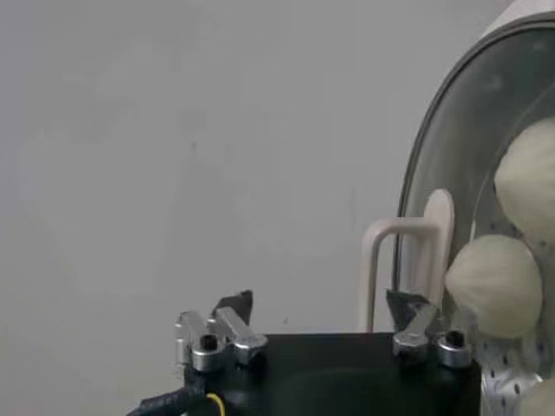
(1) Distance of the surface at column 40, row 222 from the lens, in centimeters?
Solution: 52.7 centimeters
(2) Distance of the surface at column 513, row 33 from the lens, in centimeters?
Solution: 23.0 centimeters
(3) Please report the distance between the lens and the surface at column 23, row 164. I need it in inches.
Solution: 20.9 inches
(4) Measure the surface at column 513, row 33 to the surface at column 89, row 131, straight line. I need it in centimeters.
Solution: 50.5 centimeters
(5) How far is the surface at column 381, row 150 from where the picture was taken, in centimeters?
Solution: 49.9 centimeters
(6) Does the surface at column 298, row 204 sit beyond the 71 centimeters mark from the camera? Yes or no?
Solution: No
